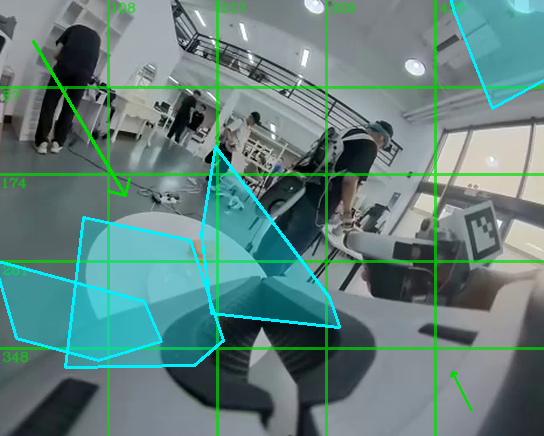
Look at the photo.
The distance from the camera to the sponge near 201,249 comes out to 0.5 m.
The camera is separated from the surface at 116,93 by 1.8 m.
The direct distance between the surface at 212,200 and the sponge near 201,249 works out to 2.3 m.
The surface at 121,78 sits 1.7 m from the camera.
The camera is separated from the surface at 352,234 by 0.2 m.
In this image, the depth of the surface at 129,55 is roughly 1.5 m.
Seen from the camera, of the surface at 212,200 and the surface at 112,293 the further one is the surface at 212,200.
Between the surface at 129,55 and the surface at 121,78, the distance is 0.4 m.
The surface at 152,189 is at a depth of 1.8 m.
